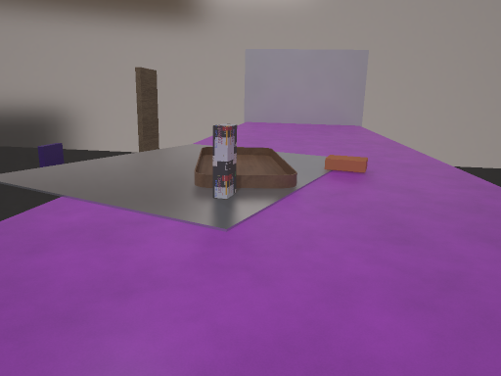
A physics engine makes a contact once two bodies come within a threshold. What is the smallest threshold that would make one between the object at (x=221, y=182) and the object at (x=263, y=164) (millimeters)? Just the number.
19
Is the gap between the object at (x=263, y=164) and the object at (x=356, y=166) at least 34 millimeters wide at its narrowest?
Yes.
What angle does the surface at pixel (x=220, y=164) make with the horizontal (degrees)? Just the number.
90
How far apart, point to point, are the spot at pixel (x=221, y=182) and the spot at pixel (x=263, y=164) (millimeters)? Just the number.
233
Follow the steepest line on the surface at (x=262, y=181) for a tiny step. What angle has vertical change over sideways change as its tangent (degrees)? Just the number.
90
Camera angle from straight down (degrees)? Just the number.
76
